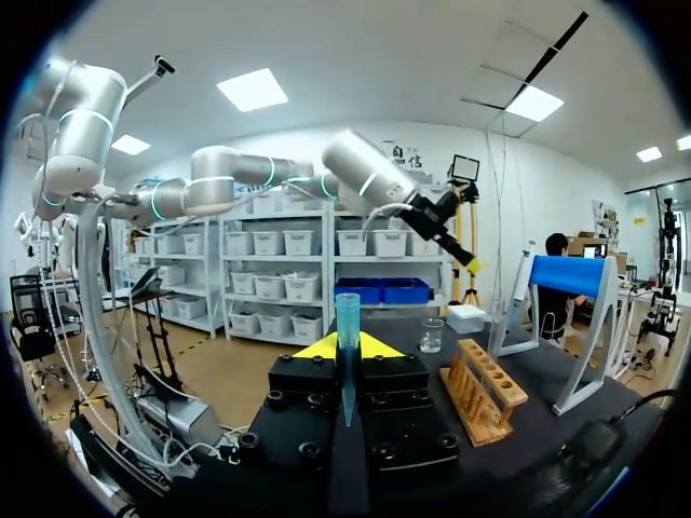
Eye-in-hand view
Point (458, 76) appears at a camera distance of 1.5 m.
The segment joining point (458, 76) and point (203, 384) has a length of 3.4 m.
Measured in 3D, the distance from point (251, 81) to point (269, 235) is 1.6 m.
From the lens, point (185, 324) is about 2.2 m away.
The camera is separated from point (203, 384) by 1.3 m.
